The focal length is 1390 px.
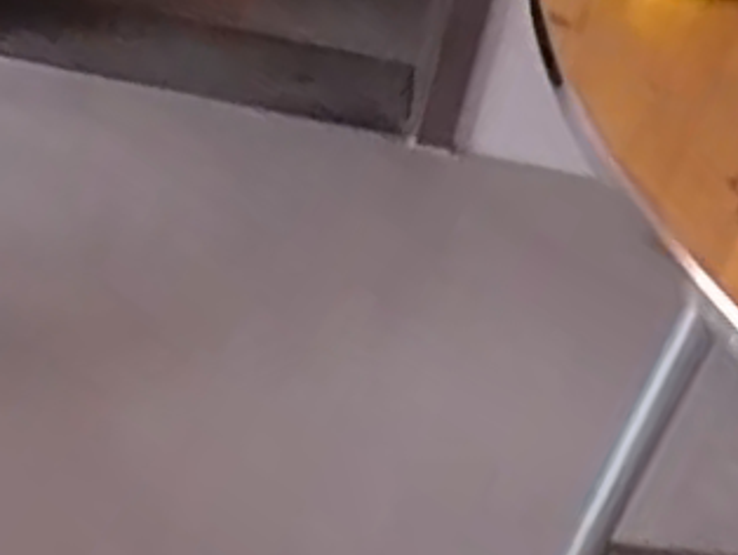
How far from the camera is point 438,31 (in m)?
2.242

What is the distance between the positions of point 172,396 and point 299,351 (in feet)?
0.593

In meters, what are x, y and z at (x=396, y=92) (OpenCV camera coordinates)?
(0.045, -0.311, 2.352)

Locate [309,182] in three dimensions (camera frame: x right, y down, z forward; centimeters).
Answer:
(-8.6, -13.6, 199.0)

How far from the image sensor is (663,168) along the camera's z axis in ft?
3.365

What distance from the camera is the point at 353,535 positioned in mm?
1759

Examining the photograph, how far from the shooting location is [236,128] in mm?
2097

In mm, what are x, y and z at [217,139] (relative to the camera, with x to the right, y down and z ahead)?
(-230, -209, 2103)

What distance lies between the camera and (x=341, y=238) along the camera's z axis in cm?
193.2

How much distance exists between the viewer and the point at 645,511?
6.152ft

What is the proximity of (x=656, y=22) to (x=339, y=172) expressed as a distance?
0.804 m

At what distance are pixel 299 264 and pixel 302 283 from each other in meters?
0.027

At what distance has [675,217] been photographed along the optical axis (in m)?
0.981

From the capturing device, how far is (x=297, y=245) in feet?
6.355

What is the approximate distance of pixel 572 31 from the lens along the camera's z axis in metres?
1.180

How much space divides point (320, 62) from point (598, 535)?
109.5cm

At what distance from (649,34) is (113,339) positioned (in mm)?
982

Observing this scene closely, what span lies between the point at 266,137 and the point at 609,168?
1122 mm
